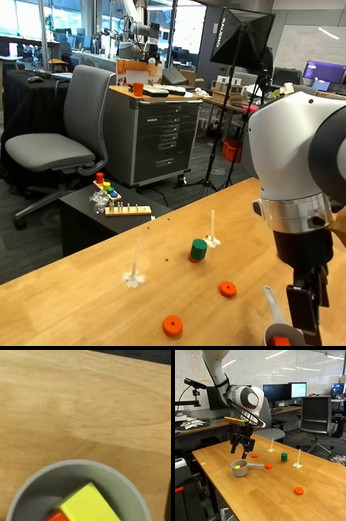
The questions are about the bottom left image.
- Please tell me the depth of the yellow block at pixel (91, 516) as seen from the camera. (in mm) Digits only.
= 244
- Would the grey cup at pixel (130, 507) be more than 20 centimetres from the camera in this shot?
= Yes.
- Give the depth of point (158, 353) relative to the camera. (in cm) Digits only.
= 117.5
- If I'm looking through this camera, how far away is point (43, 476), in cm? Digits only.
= 22.7
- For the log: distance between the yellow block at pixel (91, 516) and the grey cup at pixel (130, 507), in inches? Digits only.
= 1.0
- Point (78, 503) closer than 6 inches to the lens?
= No.
